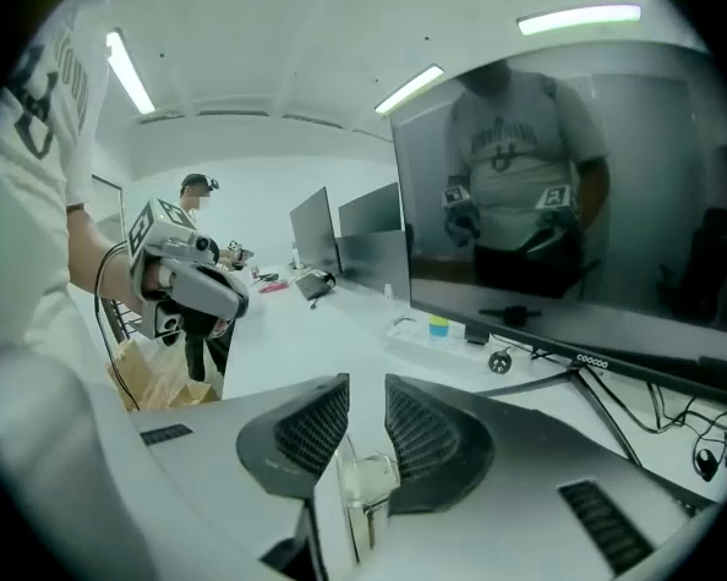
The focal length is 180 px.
Give me the depth of point (343, 179). [centimetres] From the lens, point (343, 179) is about 317.3 cm away.
Which is more close to camera, point (320, 237) or point (520, 401)? Comparing point (320, 237) and point (520, 401), the smaller distance from the camera belongs to point (520, 401).
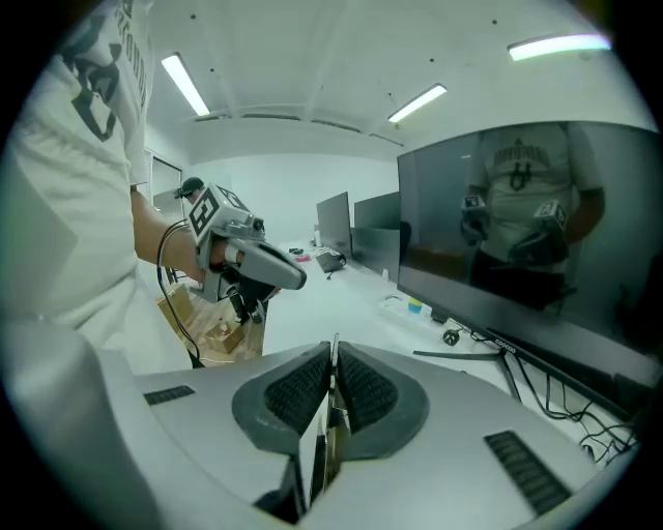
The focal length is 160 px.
Give me the depth of point (243, 134). [centimetres] From the lens, point (243, 134) is about 239.2 cm away.
Which is more close to camera, point (271, 147) or point (422, 169)? Comparing point (271, 147) and point (422, 169), the smaller distance from the camera belongs to point (422, 169).
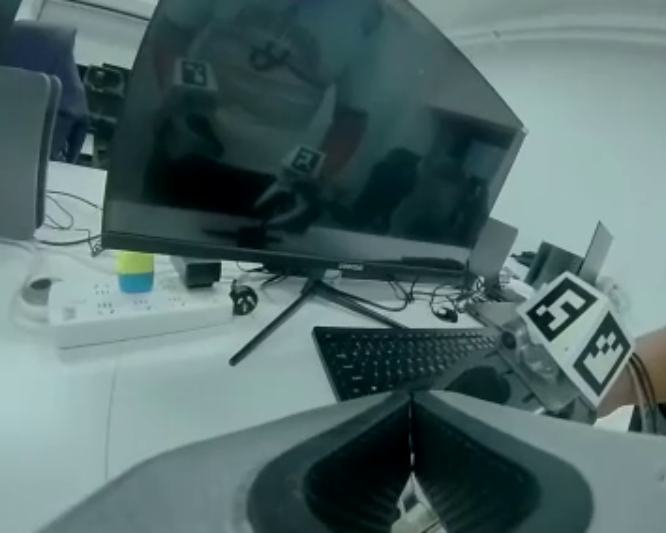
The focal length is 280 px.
Give me the depth of the monitor at pixel (299, 119). [centimetres] From the lens, the monitor at pixel (299, 119) is about 29.0 cm away.
Which is more close to camera, point (595, 29) or point (329, 274)? Comparing point (595, 29) and point (329, 274), the smaller distance from the camera belongs to point (329, 274).
